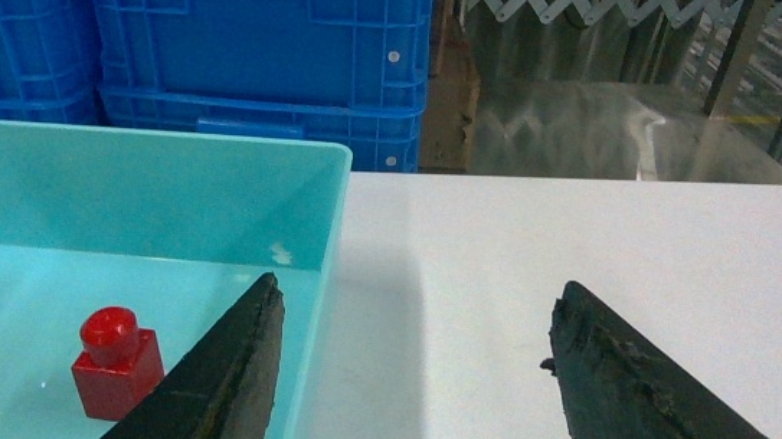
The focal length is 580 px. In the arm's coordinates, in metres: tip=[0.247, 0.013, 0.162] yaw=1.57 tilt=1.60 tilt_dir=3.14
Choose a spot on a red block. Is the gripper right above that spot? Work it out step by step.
Red block: at (118, 366)
Going straight down, the gripper lands: below the picture
Offset right in the picture ≈ -0.127 m
Offset up in the picture ≈ 0.119 m
Picture right, in the arm's axes = (cos(yaw), sin(yaw)) = (cos(1.57), sin(1.57)) = (0.001, 1.000)
Picture up, in the arm's axes = (-sin(yaw), cos(yaw)) = (-1.000, 0.001)
Move = offset right × picture right + offset up × picture up = -0.127 × (0.001, 1.000) + 0.119 × (-1.000, 0.001) = (-0.119, -0.127) m
Goal = tip + move = (0.247, 0.013) + (-0.119, -0.127) = (0.128, -0.114) m
Distance to move = √((-0.119)² + (-0.127)²) = 0.174 m
Lined up (within 0.02 m)? 0.174 ≥ 0.02, so no
